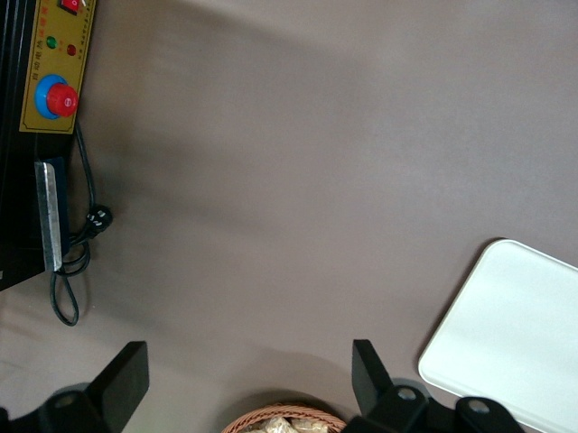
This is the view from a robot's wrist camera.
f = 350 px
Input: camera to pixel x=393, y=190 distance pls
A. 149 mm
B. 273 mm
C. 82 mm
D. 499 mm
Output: D.
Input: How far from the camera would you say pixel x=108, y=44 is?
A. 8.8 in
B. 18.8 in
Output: B.
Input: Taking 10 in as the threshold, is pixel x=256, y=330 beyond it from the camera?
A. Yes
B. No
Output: A.
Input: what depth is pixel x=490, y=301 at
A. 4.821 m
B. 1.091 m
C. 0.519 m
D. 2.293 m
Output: C.
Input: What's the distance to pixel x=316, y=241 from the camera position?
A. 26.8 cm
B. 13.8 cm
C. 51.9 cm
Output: C.
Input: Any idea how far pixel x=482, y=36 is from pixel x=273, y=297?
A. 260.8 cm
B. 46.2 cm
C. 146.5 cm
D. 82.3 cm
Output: B.
